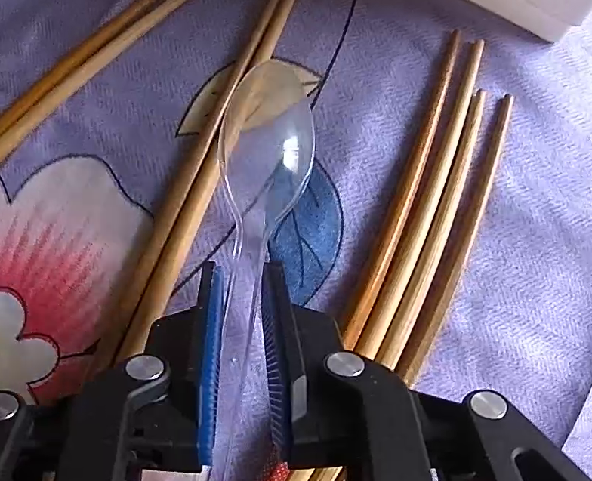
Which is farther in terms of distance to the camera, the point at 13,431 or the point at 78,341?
the point at 78,341

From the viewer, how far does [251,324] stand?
0.486 feet

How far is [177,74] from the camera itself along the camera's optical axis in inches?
6.50

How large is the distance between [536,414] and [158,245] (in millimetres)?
146

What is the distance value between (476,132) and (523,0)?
0.064 m

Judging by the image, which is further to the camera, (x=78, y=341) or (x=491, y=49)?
(x=491, y=49)

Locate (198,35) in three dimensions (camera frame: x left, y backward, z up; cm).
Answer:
(3.8, -16.9, 8.1)

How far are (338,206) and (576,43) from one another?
142 mm

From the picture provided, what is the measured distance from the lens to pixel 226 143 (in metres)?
0.158

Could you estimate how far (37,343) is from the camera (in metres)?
0.144

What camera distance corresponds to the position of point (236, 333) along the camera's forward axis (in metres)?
0.148

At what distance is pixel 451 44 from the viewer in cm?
16.9

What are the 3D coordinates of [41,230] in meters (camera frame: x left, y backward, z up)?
(0.092, -0.152, 0.001)

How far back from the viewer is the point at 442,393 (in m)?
0.145

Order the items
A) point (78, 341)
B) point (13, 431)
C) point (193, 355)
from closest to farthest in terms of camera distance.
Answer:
1. point (13, 431)
2. point (193, 355)
3. point (78, 341)

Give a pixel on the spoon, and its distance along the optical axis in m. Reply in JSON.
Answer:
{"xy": [266, 151], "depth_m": 0.159}

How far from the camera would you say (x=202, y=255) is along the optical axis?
0.499 ft
